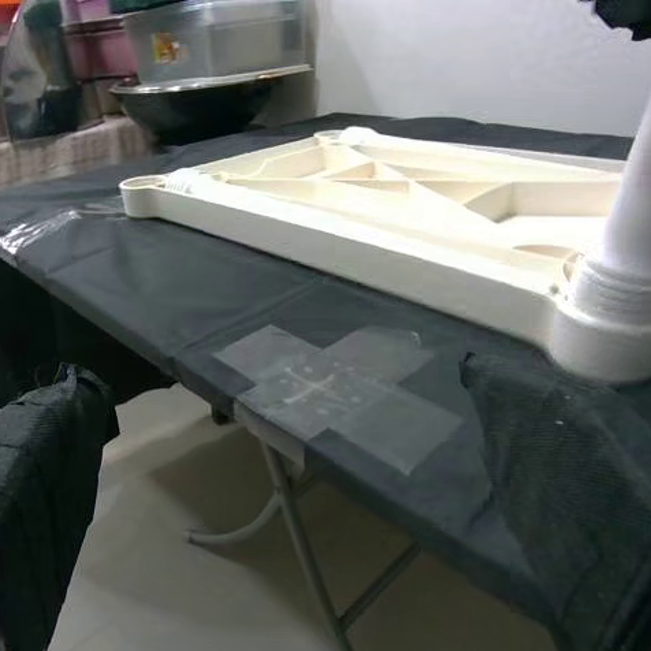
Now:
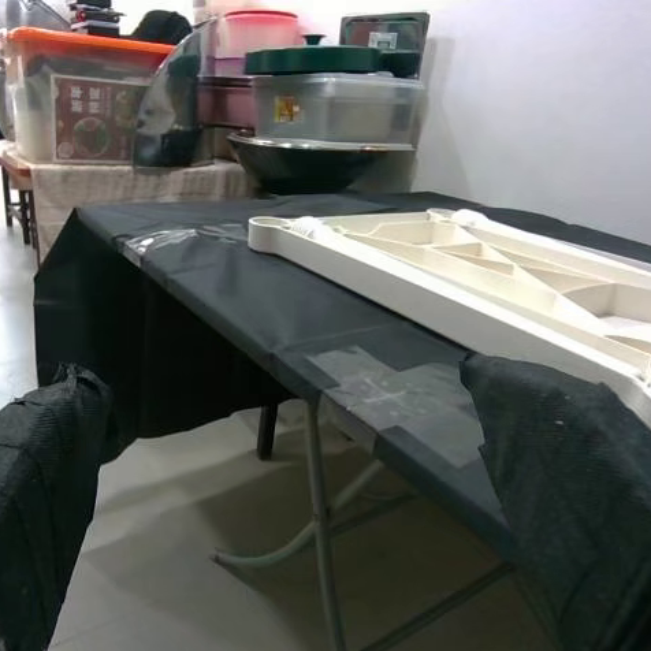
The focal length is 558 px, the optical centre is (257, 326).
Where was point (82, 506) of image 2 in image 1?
on the gripper
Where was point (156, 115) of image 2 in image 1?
[23, 78]
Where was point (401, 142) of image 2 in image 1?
[297, 63]
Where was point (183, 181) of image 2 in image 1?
[73, 148]
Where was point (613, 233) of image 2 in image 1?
[531, 124]
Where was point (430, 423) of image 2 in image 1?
[365, 415]
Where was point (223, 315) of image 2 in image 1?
[113, 315]
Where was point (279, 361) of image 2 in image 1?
[182, 365]
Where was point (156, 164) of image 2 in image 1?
[38, 135]
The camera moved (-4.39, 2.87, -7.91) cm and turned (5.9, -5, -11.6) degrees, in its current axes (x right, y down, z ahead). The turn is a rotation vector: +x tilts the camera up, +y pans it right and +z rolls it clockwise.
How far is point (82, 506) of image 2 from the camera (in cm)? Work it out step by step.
In image 1: it moves with the camera, so can't triangulate
Depth ≈ 8.7 cm
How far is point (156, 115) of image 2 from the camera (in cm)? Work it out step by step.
In image 1: (23, 78)
Lens distortion: small
Corrected for the turn = (23, 78) rotated by (-5.9, 5, 11.6) degrees = (131, 116)
Shift in x = 131 - 156 = -25 px
Pixels from centre = 131 - 257 = -126 px
Depth = (focal length · move right - pixels from centre · move ahead) / shift = (558 · (-4.39) - (-126) · (-7.91)) / (-25) = (-2449.62 - 996.66) / (-25) = -3446.28 / (-25) = 137.9 cm
